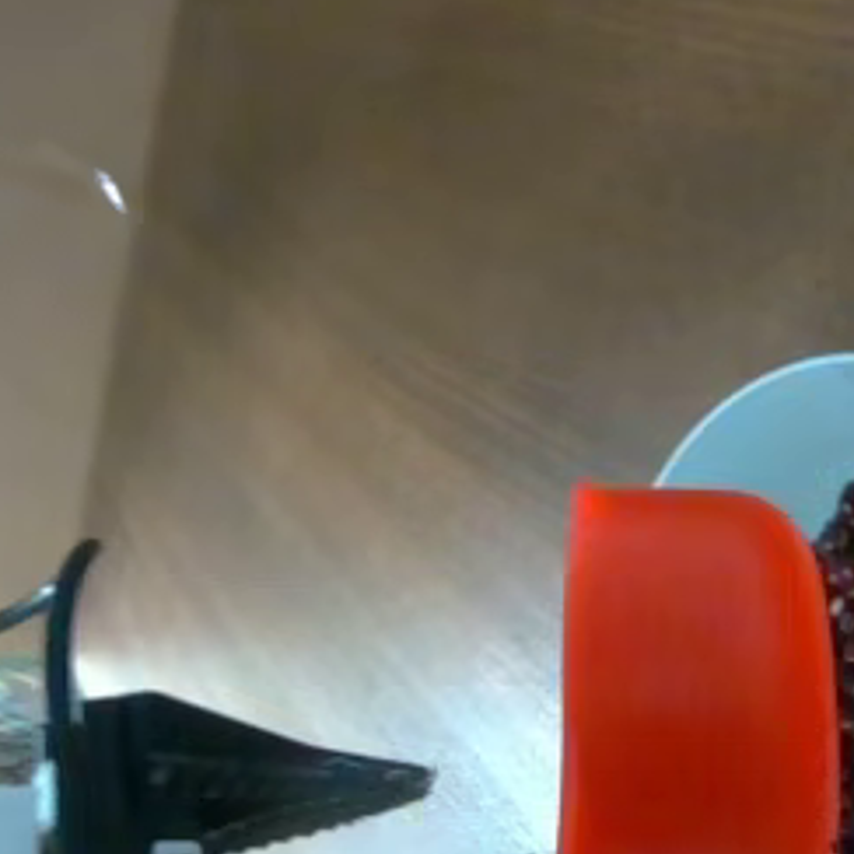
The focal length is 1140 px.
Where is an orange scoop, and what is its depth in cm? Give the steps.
Pixel: (698, 642)
Endpoints: (566, 751), (839, 761)
Size in pixels = √((839 − 566)² + (761 − 751)²) = 273 px
Actual size ≈ 2.7 cm
Depth = focal length × actual size / size in pixels = 1140 × 2.7 / 273 = 11.3 cm
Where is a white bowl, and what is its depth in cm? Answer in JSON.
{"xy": [838, 414], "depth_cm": 23.3}
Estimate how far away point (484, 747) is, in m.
0.448
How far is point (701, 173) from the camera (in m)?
0.369
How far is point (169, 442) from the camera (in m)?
0.790
